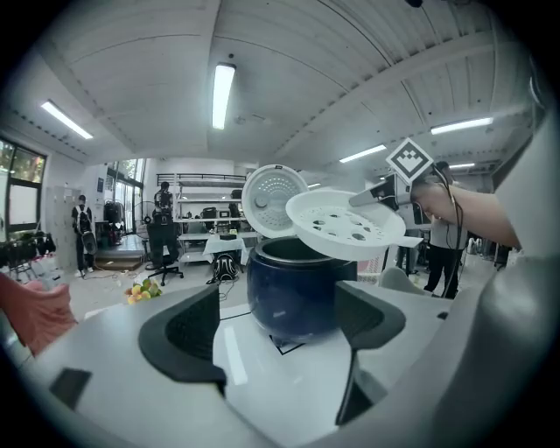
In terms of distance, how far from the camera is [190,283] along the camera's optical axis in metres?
1.776

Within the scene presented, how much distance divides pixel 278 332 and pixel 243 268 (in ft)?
8.255

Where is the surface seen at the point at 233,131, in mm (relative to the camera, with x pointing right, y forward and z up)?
(-958, 2385, 1882)

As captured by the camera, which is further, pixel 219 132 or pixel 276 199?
pixel 219 132

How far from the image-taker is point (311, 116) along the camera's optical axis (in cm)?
202.0

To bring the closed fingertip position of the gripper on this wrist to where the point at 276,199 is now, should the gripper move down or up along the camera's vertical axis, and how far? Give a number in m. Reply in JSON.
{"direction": "up", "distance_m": 0.132}

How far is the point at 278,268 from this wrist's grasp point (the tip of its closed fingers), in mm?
117

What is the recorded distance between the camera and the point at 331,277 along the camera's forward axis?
8.42 inches

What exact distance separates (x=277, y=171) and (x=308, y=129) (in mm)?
2572

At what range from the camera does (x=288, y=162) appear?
3.962m

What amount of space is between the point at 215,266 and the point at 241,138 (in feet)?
9.067

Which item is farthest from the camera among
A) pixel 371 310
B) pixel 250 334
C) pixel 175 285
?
pixel 175 285

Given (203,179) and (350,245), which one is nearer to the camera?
(350,245)

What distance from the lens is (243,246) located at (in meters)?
2.323

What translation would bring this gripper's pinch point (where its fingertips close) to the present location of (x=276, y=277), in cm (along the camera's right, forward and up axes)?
(-1.3, 11.3, -4.8)

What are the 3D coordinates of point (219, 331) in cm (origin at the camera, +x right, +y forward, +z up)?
(-15.5, 26.7, -28.9)

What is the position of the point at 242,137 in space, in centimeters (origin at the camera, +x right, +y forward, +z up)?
(-82.1, 266.9, 190.4)

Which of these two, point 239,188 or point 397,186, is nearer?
point 397,186

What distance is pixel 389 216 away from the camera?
0.214 m

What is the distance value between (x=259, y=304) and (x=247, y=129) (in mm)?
3043

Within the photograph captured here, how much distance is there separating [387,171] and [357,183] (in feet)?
5.130

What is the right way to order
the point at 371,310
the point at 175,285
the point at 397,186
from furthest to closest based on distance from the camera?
the point at 175,285, the point at 397,186, the point at 371,310

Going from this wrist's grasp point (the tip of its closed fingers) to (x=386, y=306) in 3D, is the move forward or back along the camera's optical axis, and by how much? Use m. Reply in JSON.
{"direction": "back", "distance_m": 0.068}

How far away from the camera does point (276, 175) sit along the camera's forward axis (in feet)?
1.526

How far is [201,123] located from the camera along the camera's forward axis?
191.6 cm

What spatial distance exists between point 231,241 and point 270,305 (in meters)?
2.189

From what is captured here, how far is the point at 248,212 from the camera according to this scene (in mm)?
418
